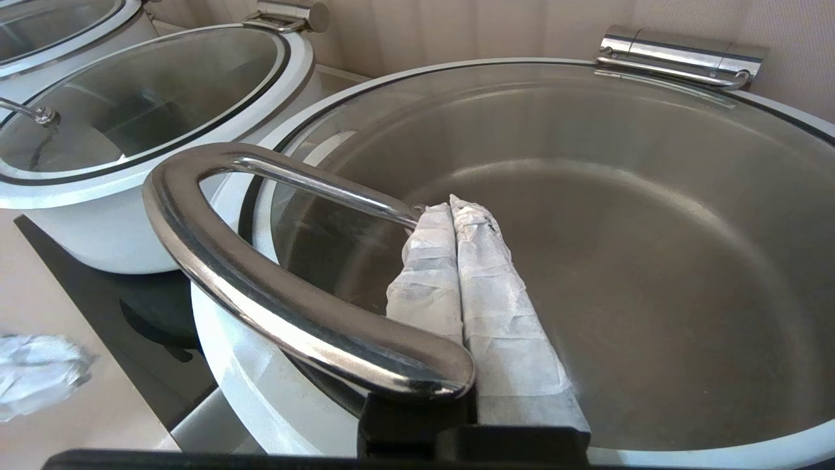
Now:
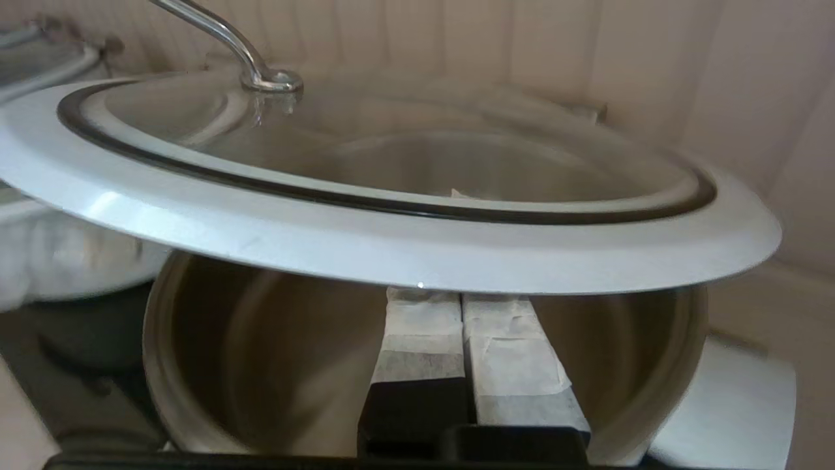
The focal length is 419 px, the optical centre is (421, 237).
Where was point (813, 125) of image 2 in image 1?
out of view
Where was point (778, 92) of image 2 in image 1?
out of view
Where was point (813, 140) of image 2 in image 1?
out of view
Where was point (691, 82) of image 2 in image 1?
out of view
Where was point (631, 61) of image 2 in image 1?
out of view
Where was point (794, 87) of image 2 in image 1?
out of view
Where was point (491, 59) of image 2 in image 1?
out of view
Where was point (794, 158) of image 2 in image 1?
out of view
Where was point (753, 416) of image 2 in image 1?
out of view
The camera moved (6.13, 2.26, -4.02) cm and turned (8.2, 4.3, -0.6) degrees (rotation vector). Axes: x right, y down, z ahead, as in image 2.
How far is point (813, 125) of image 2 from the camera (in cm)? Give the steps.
In image 1: out of view, so can't triangulate
Estimated depth ≈ 28.4 cm
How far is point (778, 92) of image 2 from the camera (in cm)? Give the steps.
In image 1: out of view, so can't triangulate
Estimated depth ≈ 28.6 cm
